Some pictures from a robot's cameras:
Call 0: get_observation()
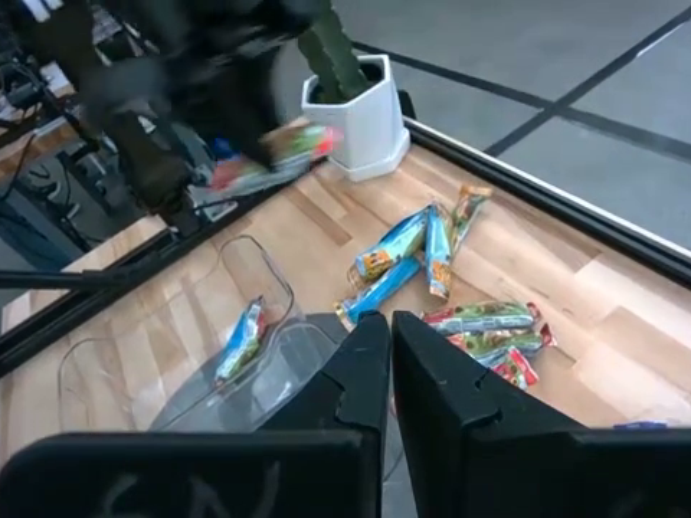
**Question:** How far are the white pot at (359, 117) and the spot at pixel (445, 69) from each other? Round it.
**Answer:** About 223 cm.

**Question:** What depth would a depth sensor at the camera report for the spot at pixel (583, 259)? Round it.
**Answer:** About 49 cm.

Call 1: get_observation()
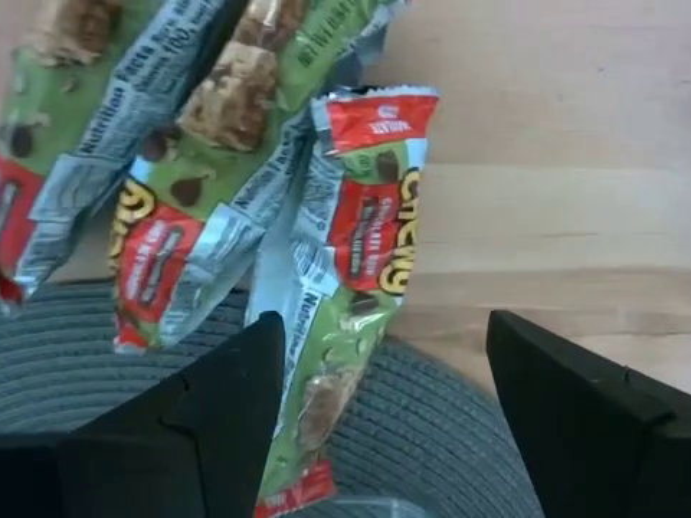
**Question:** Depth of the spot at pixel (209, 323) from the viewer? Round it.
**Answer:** About 15 cm.

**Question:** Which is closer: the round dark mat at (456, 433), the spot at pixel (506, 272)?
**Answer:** The spot at pixel (506, 272).

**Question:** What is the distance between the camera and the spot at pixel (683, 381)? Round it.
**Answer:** About 15 cm.

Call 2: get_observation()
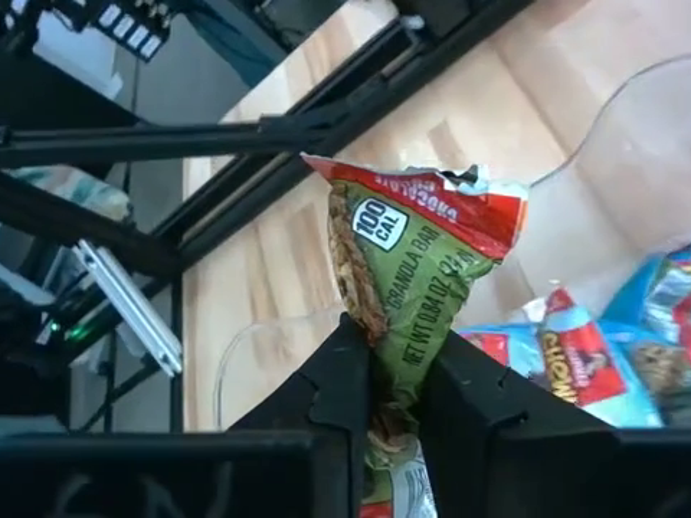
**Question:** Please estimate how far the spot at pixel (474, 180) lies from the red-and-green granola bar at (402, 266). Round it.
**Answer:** About 2 cm.

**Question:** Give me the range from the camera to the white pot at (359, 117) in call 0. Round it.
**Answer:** About 63 cm.

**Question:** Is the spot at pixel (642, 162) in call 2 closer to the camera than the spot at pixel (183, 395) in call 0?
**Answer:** Yep.

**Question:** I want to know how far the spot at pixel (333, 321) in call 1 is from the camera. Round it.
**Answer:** About 12 cm.

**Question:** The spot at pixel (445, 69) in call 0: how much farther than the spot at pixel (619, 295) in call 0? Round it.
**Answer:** About 216 cm.

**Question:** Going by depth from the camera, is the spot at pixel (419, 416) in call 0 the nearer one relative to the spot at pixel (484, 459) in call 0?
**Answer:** Nope.

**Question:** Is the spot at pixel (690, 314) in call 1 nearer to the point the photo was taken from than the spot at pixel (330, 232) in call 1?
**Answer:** Nope.

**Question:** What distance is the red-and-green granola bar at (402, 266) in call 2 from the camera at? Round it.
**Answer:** About 9 cm.

